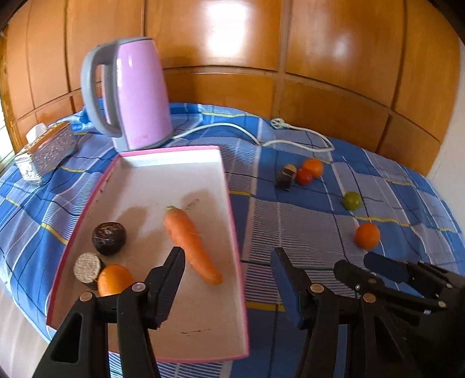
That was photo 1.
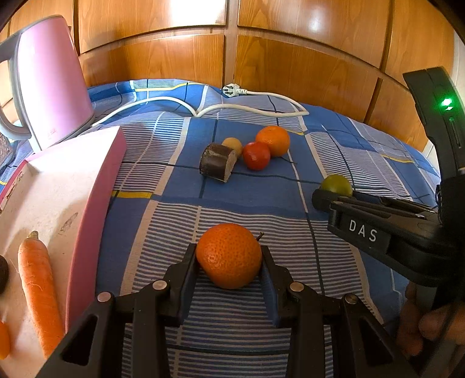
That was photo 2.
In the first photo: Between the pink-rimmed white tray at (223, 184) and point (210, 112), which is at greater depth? Point (210, 112).
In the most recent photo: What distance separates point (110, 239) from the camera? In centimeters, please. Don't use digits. Eleven centimetres.
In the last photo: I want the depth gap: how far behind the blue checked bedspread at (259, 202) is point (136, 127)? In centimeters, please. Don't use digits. Six centimetres.
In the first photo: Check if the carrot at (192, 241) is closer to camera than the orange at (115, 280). Nope.
